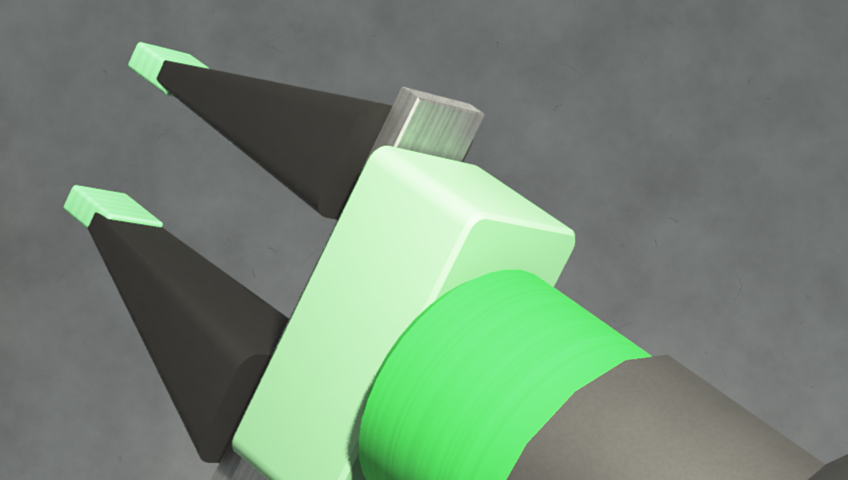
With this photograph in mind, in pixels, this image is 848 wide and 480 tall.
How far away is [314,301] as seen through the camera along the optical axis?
0.478m

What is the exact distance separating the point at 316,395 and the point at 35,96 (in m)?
1.252

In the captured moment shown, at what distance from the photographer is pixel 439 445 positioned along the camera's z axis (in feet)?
1.451

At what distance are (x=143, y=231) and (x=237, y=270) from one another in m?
1.114

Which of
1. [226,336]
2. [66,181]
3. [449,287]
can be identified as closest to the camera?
[449,287]

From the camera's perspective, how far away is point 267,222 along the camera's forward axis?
65.35 inches

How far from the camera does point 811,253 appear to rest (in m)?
1.652

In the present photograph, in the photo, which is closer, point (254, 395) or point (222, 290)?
point (254, 395)

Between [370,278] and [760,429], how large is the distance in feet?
0.294

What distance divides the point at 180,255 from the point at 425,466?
113 millimetres

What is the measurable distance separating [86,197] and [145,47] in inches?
1.53

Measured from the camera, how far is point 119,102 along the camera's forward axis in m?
1.688

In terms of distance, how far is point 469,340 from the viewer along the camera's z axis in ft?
1.467

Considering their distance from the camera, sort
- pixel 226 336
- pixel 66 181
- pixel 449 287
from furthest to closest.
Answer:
pixel 66 181, pixel 226 336, pixel 449 287

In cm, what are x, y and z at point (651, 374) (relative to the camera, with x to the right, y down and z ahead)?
(4.4, 2.6, 43.5)

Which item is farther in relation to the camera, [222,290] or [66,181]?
[66,181]

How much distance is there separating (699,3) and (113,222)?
1.224 m

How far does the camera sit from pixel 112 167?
1.673m

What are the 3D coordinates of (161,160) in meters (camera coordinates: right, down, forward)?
(-0.195, -0.059, 1.674)

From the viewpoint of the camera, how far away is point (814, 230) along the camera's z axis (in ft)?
5.437

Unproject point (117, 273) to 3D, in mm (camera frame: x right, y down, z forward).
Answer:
(-72, 8, 526)

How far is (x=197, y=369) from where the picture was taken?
498mm
